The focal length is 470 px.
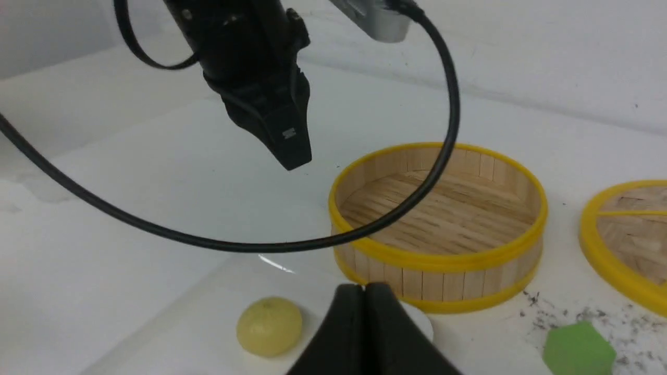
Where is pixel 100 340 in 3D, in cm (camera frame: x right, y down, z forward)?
(-23.4, 13.9, 45.7)

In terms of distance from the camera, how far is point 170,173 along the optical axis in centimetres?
74.4

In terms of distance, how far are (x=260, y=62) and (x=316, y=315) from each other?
0.256m

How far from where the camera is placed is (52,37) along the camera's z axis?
126.8cm

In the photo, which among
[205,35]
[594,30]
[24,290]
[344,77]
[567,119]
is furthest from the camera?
[344,77]

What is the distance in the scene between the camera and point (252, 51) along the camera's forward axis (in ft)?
0.895

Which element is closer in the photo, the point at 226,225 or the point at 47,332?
the point at 47,332

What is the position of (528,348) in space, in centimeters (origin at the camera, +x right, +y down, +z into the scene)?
(15.6, 12.9, 40.2)

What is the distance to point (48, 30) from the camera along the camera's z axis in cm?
125.6

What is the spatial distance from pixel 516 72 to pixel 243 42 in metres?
0.656

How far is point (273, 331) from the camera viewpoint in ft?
1.280

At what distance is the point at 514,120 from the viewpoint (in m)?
0.768

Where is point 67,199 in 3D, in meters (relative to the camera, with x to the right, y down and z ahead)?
(-0.410, 0.005, 0.706)

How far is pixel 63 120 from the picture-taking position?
1.003 m

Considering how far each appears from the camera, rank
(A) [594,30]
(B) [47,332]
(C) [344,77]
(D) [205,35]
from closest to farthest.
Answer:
1. (D) [205,35]
2. (B) [47,332]
3. (A) [594,30]
4. (C) [344,77]

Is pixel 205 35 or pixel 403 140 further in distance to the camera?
pixel 403 140

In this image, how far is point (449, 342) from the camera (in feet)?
1.358

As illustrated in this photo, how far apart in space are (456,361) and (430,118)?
1.634ft

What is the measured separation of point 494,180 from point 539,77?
1.038 ft

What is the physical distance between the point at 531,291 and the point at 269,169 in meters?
0.415

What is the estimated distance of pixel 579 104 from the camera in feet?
2.490

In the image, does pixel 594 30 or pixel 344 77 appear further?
pixel 344 77

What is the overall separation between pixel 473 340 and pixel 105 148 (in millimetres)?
734
